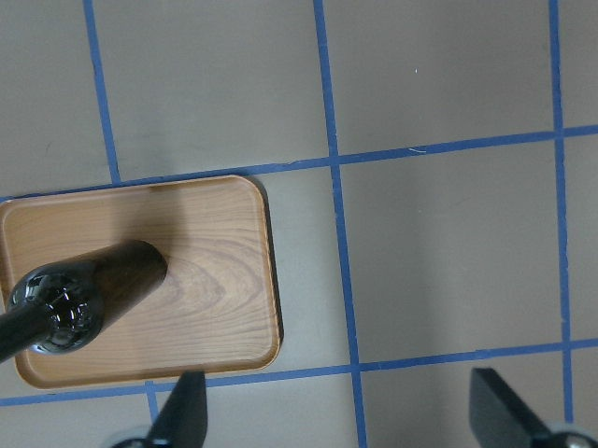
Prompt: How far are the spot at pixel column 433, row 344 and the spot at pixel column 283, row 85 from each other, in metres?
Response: 0.336 metres

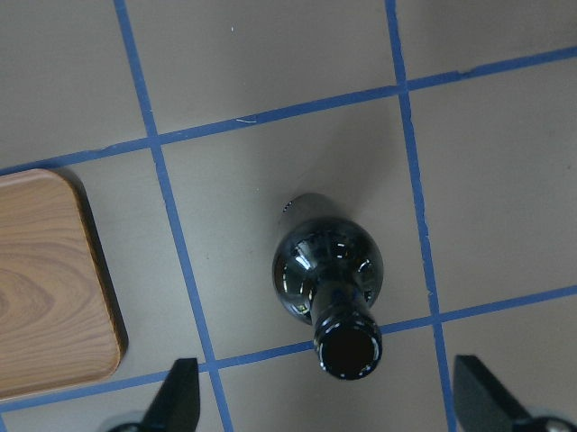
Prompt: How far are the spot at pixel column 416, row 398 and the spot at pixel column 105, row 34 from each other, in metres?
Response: 0.483 metres

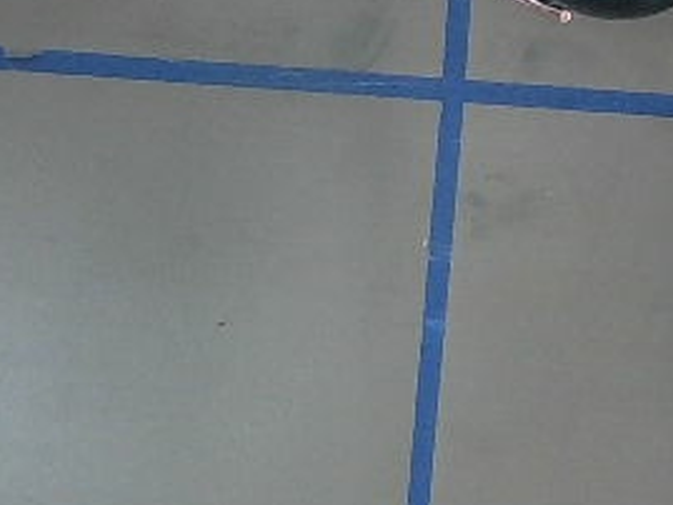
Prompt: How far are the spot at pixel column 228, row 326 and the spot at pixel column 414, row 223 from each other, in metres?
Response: 0.092 metres

